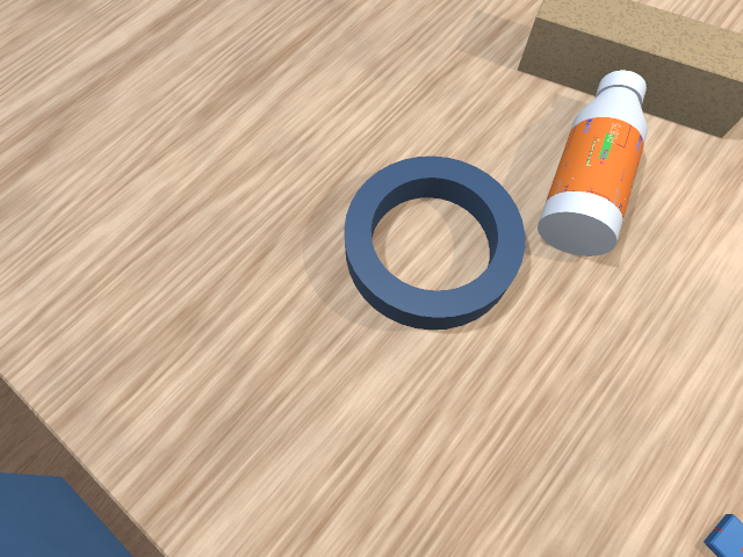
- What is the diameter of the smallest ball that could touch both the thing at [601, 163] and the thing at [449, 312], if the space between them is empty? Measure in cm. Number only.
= 1.0
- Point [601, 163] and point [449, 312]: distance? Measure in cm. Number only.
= 12.7
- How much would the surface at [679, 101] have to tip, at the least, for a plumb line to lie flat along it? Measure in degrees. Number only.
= 0
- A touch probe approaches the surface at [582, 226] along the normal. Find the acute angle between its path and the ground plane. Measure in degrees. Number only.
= 0
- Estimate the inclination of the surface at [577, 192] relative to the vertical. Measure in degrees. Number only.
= 63
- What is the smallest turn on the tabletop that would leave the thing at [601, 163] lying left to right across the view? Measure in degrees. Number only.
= 67
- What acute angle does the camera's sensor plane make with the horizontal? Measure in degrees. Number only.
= 23
